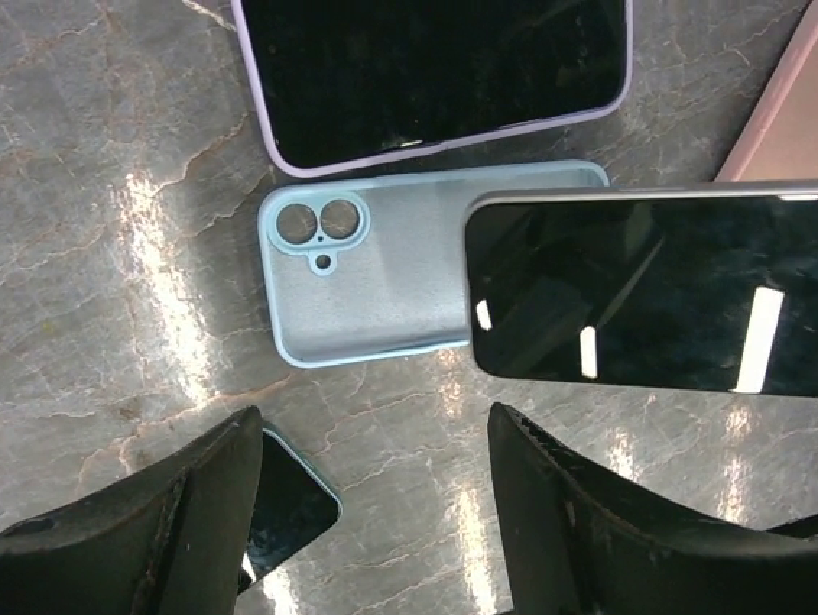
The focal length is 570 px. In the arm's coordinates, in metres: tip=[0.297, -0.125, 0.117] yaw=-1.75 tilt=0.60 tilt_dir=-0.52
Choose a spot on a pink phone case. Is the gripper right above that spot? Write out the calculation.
Pink phone case: at (785, 143)
Spot straight below the gripper: (324, 318)
Offset right in the image ≈ 0.224 m
Offset up in the image ≈ 0.073 m
Image right, in the arm's axes = (cos(yaw), sin(yaw)) = (cos(-1.75), sin(-1.75)) = (-0.178, -0.984)
Image up, in the arm's axes = (-sin(yaw), cos(yaw)) = (0.984, -0.178)
Move = offset right × image right + offset up × image up = 0.224 × (-0.178, -0.984) + 0.073 × (0.984, -0.178) = (0.032, -0.233) m
Target = tip + move = (0.297, -0.125) + (0.032, -0.233) = (0.329, -0.358) m
Length of the move = √(0.032² + (-0.233)²) = 0.235 m
Lined up (within 0.02 m)? 0.235 ≥ 0.02, so no
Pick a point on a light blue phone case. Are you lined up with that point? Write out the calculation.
Light blue phone case: at (377, 293)
Spot straight below the gripper: (324, 318)
Offset right in the image ≈ 0.024 m
Offset up in the image ≈ 0.009 m
Image right, in the arm's axes = (cos(yaw), sin(yaw)) = (cos(-1.75), sin(-1.75)) = (-0.178, -0.984)
Image up, in the arm's axes = (-sin(yaw), cos(yaw)) = (0.984, -0.178)
Move = offset right × image right + offset up × image up = 0.024 × (-0.178, -0.984) + 0.009 × (0.984, -0.178) = (0.005, -0.025) m
Target = tip + move = (0.297, -0.125) + (0.005, -0.025) = (0.302, -0.150) m
Length of the move = √(0.005² + (-0.025)²) = 0.025 m
Lined up (within 0.02 m)? 0.025 ≥ 0.02, so no
